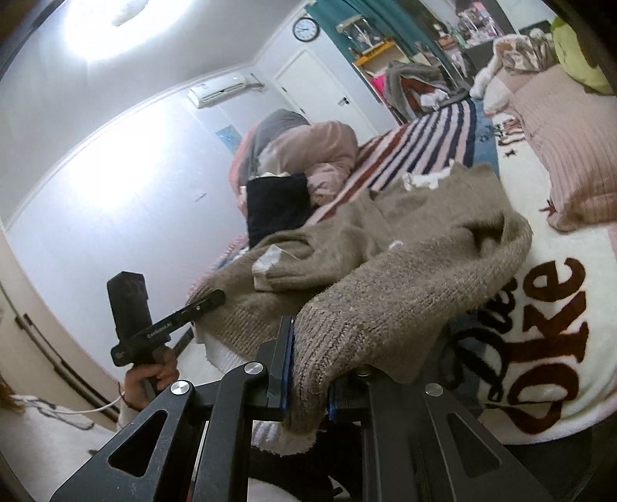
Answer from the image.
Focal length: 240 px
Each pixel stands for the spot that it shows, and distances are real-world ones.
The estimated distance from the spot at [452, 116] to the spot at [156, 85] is 302.5 centimetres.
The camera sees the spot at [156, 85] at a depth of 183.1 centimetres.
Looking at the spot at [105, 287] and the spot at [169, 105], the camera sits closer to the spot at [105, 287].
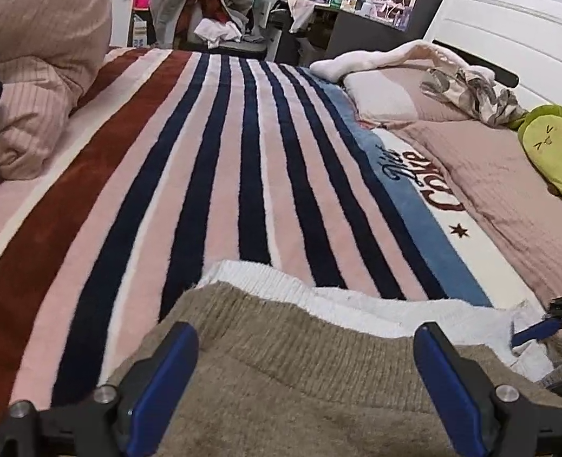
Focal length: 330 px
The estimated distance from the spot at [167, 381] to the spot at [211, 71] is 93.0 centimetres.
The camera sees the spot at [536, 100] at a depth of 70.4 centimetres.
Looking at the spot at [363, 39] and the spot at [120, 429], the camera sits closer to the spot at [120, 429].
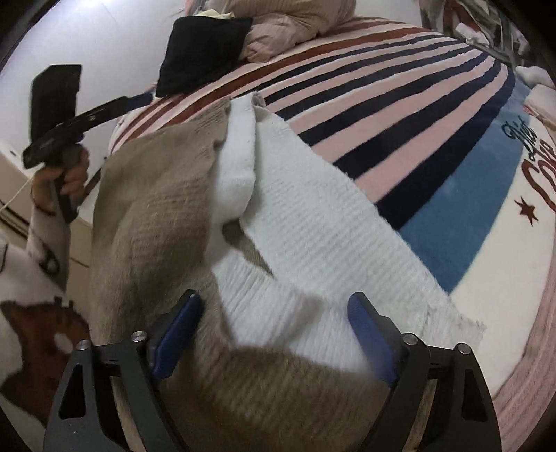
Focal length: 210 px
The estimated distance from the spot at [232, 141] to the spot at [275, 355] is 16.7 centimetres.
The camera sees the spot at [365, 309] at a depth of 9.2 centimetres.
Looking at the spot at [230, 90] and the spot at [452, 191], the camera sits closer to the spot at [452, 191].
